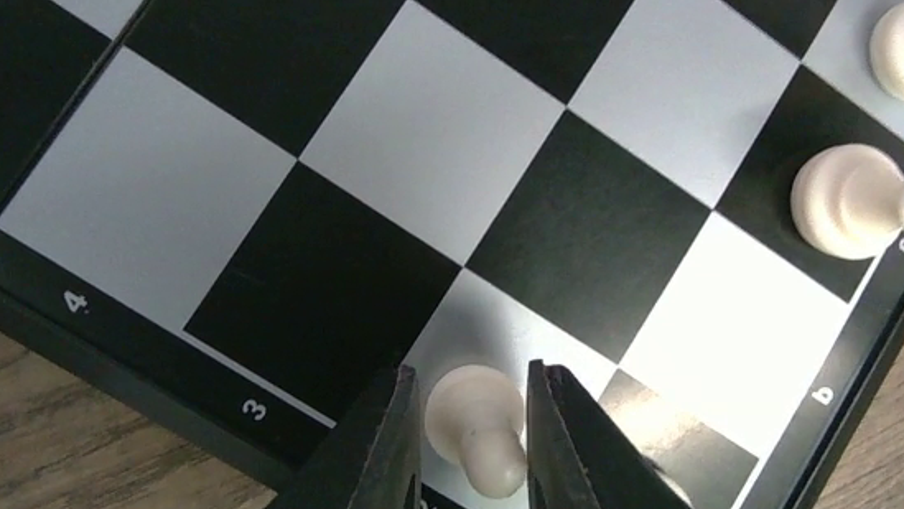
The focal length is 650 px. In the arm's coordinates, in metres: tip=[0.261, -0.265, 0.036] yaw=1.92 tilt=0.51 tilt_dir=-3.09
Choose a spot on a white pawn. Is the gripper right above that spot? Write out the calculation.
White pawn: pixel (473, 412)
Going straight down, the gripper lands at: (474, 404)
Error right in the picture: about 0.001 m
Error up in the picture: about -0.001 m
Picture right, in the arm's axes = (cos(yaw), sin(yaw)) = (cos(1.92), sin(1.92)) = (-0.342, 0.940)
Picture up, in the arm's axes = (-sin(yaw), cos(yaw)) = (-0.940, -0.342)
Move = error right * picture right + error up * picture up = 0.001 * (-0.342, 0.940) + (-0.001) * (-0.940, -0.342) = (0.001, 0.001) m
Goal = tip + move = (0.261, -0.265) + (0.001, 0.001) = (0.262, -0.264) m
Length of the move = sqrt(0.001^2 + 0.001^2) = 0.001 m
Lined up (within 0.02 m)? 0.001 < 0.02, so yes
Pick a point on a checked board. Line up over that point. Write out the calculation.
Checked board: pixel (344, 73)
Going straight down, the gripper lands at: (474, 404)
Error right in the picture: about -0.019 m
Error up in the picture: about 0.051 m
Picture right, in the arm's axes = (cos(yaw), sin(yaw)) = (cos(1.92), sin(1.92)) = (-0.342, 0.940)
Picture up, in the arm's axes = (-sin(yaw), cos(yaw)) = (-0.940, -0.342)
Move = error right * picture right + error up * picture up = -0.019 * (-0.342, 0.940) + 0.051 * (-0.940, -0.342) = (-0.041, -0.035) m
Goal = tip + move = (0.261, -0.265) + (-0.041, -0.035) = (0.220, -0.300) m
Length of the move = sqrt((-0.041)^2 + (-0.035)^2) = 0.054 m
Already lined up (within 0.02 m)? 0.054 >= 0.02, so no
